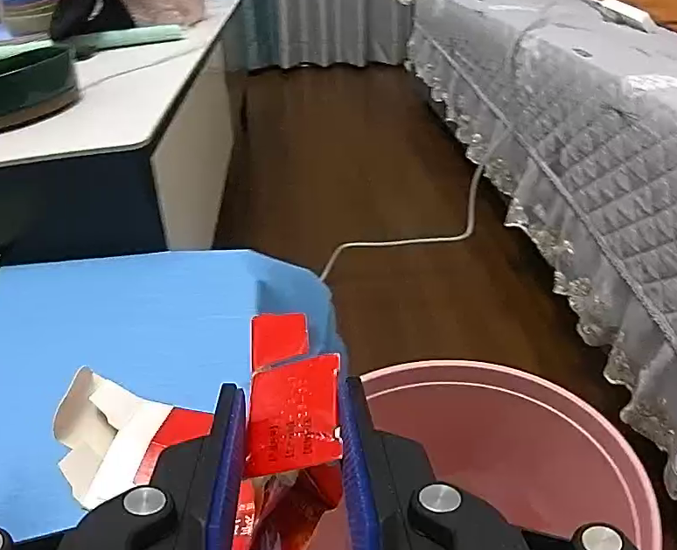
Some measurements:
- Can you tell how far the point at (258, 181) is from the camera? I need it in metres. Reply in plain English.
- Approximately 1.264 m.
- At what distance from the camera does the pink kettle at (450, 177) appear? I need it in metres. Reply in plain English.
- This photo doesn't show any pink kettle.
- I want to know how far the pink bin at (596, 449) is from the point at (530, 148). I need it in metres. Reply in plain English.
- About 0.633 m, straight-line.
